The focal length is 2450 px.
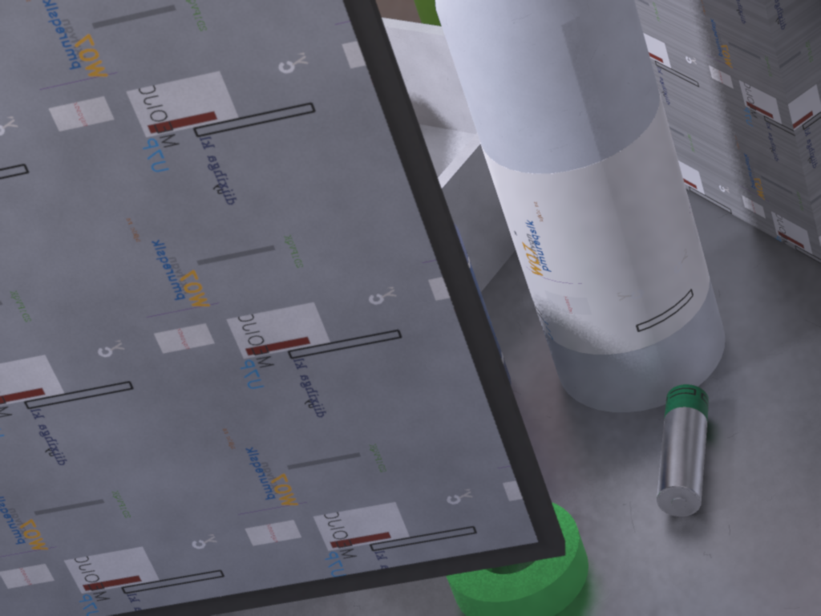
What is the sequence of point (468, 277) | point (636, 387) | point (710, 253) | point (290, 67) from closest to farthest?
point (290, 67), point (468, 277), point (636, 387), point (710, 253)

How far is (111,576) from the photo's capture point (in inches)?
40.49

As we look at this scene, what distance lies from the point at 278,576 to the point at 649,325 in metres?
0.261

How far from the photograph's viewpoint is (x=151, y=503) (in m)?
0.999

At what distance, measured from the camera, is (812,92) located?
120.7 cm

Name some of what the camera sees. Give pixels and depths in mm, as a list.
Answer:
- battery [683,451]: 1164 mm

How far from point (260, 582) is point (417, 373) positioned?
0.450 feet

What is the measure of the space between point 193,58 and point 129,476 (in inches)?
8.23

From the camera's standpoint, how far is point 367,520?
1.001m

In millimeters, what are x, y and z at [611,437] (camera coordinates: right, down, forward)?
(100, 64, 1216)

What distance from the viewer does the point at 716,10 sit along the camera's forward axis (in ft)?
3.955

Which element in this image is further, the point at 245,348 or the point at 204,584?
the point at 204,584

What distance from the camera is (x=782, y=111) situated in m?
1.210

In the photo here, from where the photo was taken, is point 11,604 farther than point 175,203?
Yes

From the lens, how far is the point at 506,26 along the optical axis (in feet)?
3.552

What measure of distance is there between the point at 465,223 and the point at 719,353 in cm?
16.1

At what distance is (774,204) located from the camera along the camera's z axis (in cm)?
127.3

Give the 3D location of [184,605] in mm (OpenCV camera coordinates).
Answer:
(-96, 126, 1039)
